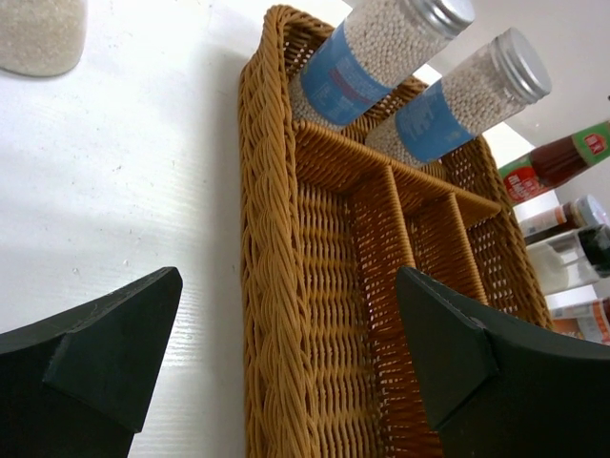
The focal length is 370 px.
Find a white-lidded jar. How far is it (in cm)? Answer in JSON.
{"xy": [502, 78], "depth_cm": 27.0}
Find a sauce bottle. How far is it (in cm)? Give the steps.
Pixel: (549, 166)
Edge pixels: (552, 142), (568, 179)
Apparent span = √((568 − 552)² + (179 − 142)²) = 40 px
Real span ≈ 4.6 cm
Distance = focal length × real span ÷ apparent span = 370 × 4.6 ÷ 40 = 42.5 cm
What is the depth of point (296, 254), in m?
0.20
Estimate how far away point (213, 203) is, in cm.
25.2
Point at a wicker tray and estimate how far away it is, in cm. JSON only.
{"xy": [335, 214], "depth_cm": 30.7}
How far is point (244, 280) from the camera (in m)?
0.23
